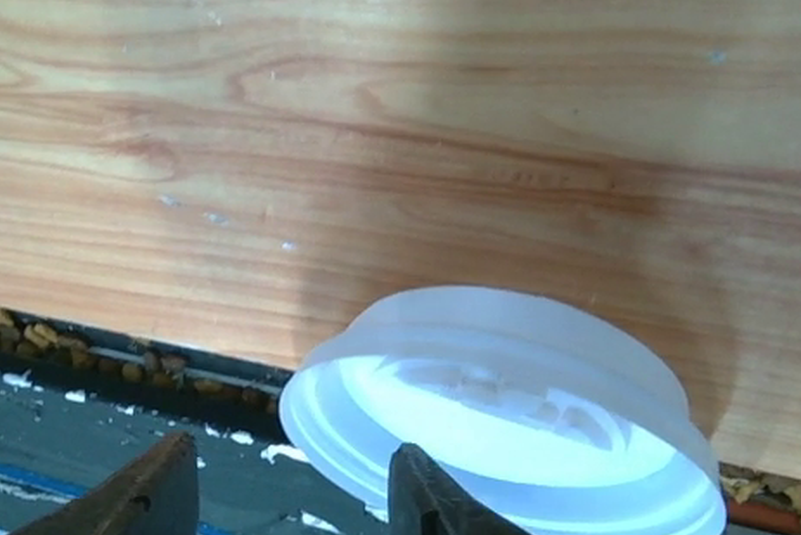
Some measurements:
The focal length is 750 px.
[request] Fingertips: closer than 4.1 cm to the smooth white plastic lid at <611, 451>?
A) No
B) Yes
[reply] A
